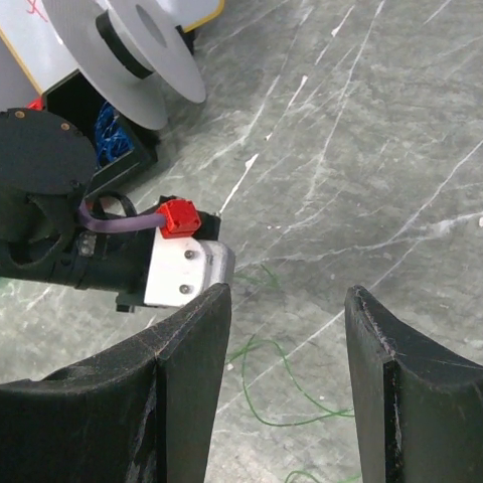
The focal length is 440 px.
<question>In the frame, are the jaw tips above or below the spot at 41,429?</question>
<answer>above</answer>
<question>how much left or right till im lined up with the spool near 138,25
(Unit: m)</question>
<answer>0.173 m left</answer>
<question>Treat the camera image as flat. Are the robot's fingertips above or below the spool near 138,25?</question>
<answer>below</answer>
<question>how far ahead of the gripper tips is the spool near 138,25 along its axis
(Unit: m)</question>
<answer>0.390 m</answer>
